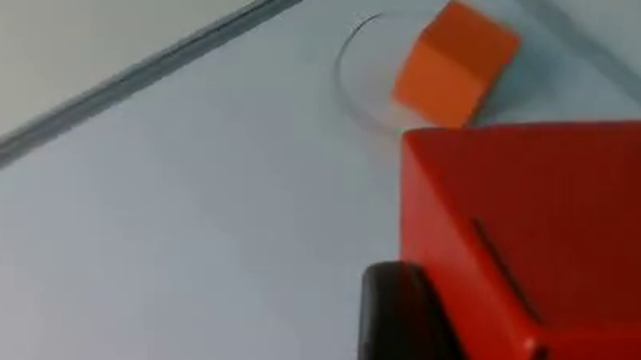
- The gripper's maximum opening is 0.87 inches. Is the orange cube @ (460, 54) narrow enough to go between the fingers?
- no
- Looking at the picture, would you say the whiteboard @ (164, 264) is left or right of the orange cube @ (460, 54)?
- left
- What vertical direction in the picture is the orange cube @ (460, 54) from the whiteboard @ (164, 264), up or down?
- up
